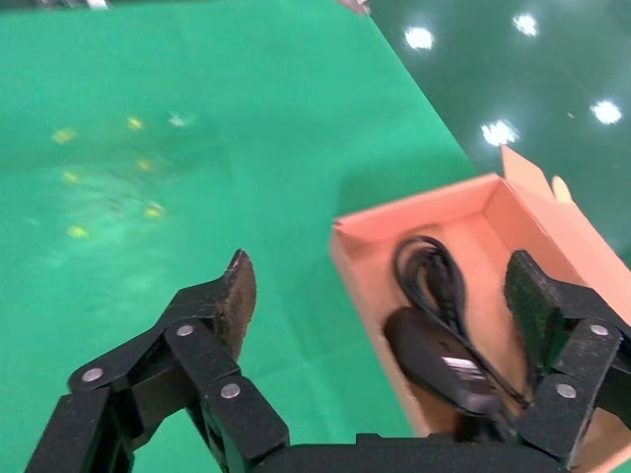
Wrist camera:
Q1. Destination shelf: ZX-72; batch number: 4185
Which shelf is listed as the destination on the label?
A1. ZX-72

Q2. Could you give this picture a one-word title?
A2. Unboxing

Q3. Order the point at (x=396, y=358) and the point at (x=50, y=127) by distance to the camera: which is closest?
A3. That's the point at (x=396, y=358).

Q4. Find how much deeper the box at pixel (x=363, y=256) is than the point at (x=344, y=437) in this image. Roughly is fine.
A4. 8 centimetres.

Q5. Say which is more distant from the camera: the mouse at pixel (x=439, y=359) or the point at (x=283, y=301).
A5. The point at (x=283, y=301) is further.

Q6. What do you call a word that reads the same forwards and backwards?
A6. A word that reads the same in both directions is called a palindrome.

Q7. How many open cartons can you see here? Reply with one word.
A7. One

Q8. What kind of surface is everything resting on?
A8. A smooth green surface

